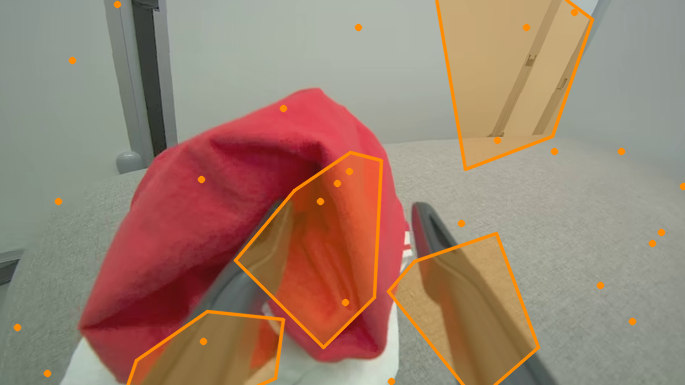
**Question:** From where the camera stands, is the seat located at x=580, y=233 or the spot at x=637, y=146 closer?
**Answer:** I'd say the seat located at x=580, y=233.

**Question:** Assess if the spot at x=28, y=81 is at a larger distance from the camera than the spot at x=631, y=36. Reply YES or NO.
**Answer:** NO

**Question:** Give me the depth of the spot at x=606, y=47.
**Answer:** It's about 823 millimeters away.

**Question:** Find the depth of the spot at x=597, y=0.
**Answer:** I'd estimate 818 millimeters.

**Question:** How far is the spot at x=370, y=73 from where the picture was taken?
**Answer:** I'd estimate 694 millimeters.

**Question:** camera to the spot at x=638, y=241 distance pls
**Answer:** I'd estimate 302 millimeters.

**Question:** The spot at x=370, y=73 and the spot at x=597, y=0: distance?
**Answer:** ~746 millimeters

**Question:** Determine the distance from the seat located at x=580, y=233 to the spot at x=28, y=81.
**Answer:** Best guess: 703 millimeters.

